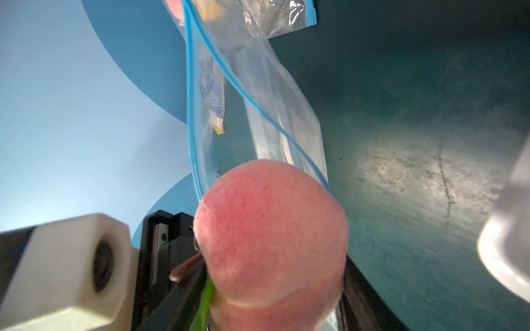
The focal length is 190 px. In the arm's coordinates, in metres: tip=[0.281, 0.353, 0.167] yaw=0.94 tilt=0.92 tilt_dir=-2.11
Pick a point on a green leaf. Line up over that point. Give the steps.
Green leaf: at (197, 320)
Where the gripper would land: (396, 160)
Error right in the picture ≈ 0.005 m (measured parallel to the ground, though from here the point appears left of the landing spot)
Error up in the picture ≈ 0.007 m (measured parallel to the ground, though from here the point appears below the landing spot)
Picture right, in the arm's axes = (cos(yaw), sin(yaw)) = (cos(0.94), sin(0.94)) = (0.590, 0.808)
Picture up, in the arm's axes = (-sin(yaw), cos(yaw)) = (-0.808, 0.590)
Move = error right × picture right + error up × picture up = 0.005 × (0.590, 0.808) + 0.007 × (-0.808, 0.590) = (-0.003, 0.008) m
New position = tip + move = (0.281, 0.353) + (-0.003, 0.008) = (0.278, 0.361) m
Length of the move = √((-0.003)² + 0.008²) = 0.009 m
Lined up already (within 0.02 m)? 0.009 < 0.02, so yes
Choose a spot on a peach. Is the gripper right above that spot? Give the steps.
Peach: at (271, 223)
Where the gripper would land: (396, 160)
Error right in the picture ≈ 0.007 m (measured parallel to the ground, though from here the point appears left of the landing spot)
Error up in the picture ≈ 0.035 m (measured parallel to the ground, though from here the point appears below the landing spot)
Picture right, in the arm's axes = (cos(yaw), sin(yaw)) = (cos(0.94), sin(0.94)) = (0.590, 0.808)
Picture up, in the arm's axes = (-sin(yaw), cos(yaw)) = (-0.808, 0.590)
Move = error right × picture right + error up × picture up = 0.007 × (0.590, 0.808) + 0.035 × (-0.808, 0.590) = (-0.024, 0.026) m
New position = tip + move = (0.281, 0.353) + (-0.024, 0.026) = (0.257, 0.379) m
Length of the move = √((-0.024)² + 0.026²) = 0.035 m
Lined up (within 0.02 m)? 0.035 ≥ 0.02, so no
